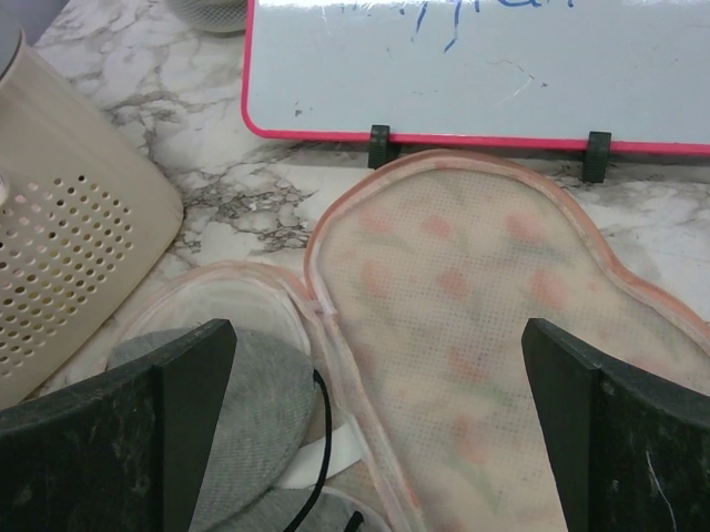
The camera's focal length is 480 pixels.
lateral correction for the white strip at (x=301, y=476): Left
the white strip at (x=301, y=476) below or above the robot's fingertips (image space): Below
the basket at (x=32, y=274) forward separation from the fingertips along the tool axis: 12.0 centimetres
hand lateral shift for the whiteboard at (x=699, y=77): Right: 18.8 centimetres
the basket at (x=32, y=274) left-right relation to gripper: Left
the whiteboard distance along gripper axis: 18.4 centimetres
